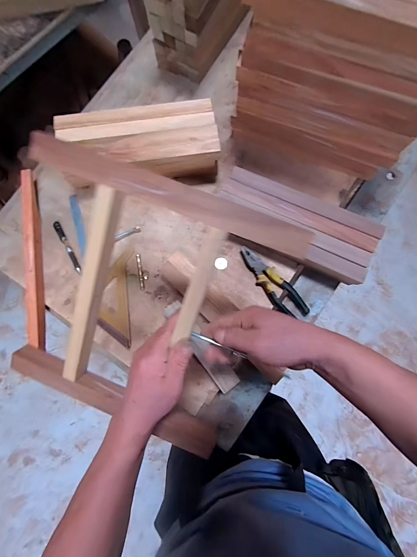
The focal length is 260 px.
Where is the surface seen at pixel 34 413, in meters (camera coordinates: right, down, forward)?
(-0.844, 0.653, 1.264)

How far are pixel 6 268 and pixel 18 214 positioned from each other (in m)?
0.125

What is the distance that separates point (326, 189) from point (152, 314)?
0.478 meters

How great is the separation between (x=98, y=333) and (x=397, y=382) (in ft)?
1.702

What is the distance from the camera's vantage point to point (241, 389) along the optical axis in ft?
1.803

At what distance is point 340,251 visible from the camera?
52.0cm

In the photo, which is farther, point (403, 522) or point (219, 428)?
point (403, 522)

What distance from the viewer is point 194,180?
59.9 centimetres

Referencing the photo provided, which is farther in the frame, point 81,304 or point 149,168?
point 149,168

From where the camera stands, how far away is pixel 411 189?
1.246 m

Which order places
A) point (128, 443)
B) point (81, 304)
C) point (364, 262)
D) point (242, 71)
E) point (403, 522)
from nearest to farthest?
point (128, 443) → point (81, 304) → point (242, 71) → point (364, 262) → point (403, 522)

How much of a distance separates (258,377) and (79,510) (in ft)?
1.198

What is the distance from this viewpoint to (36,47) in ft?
2.313

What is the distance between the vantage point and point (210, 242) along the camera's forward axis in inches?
22.93

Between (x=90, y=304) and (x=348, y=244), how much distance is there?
1.574 feet

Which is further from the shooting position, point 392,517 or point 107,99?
point 392,517

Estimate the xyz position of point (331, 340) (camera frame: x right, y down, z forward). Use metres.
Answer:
(0.127, 0.064, 0.269)

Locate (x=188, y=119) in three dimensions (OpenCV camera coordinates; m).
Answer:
(-0.041, -0.324, 0.532)

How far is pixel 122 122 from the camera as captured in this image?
21.09 inches

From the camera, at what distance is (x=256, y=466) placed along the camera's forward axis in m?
0.399

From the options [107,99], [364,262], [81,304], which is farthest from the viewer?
[107,99]

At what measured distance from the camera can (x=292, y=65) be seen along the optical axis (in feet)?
1.344

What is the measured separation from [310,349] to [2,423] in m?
1.597
